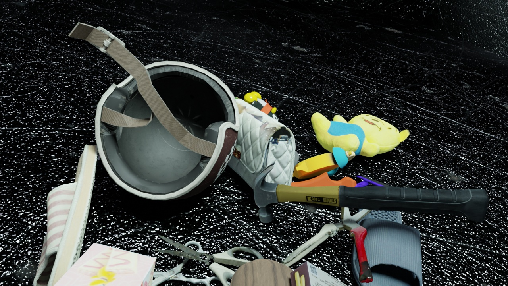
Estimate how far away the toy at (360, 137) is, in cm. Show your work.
Edge pixels: (311, 122), (408, 136)
Real size ≈ 23.6 cm
Size in the image = √((408 - 311)² + (136 - 122)²) = 98 px
Focal length ≈ 360 px
Distance from the camera = focal length × real size / size in the image = 360 × 23.6 / 98 = 86.7 cm
